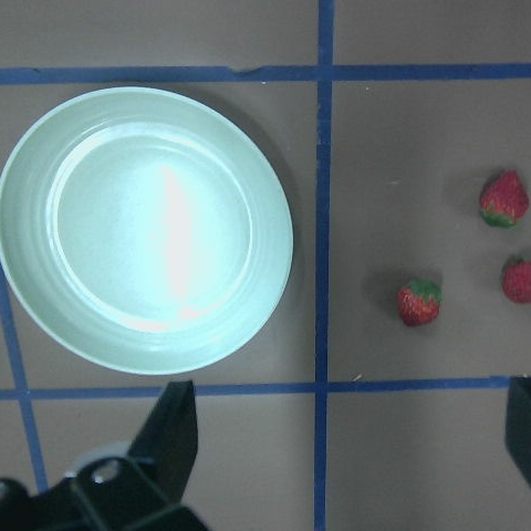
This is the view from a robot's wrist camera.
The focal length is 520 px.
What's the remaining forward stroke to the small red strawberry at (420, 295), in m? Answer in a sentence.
The approach depth from the fingertips to the small red strawberry at (420, 295) is about 0.210m.
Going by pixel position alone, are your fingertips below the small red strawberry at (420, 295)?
Yes.
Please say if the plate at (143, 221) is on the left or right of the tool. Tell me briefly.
The plate at (143, 221) is positioned to the gripper's left.
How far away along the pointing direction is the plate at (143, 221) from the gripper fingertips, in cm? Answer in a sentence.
Measured along the approach axis, the fingertips are short of the plate at (143, 221) by 20.9cm.
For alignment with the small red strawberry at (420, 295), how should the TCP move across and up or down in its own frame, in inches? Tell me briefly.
You'd move 2.4in to the right and 1.1in down.
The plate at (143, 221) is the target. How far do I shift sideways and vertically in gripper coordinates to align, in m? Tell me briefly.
Shift 0.135m to the left and 0.025m up.
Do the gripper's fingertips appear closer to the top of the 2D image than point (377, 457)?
Yes.
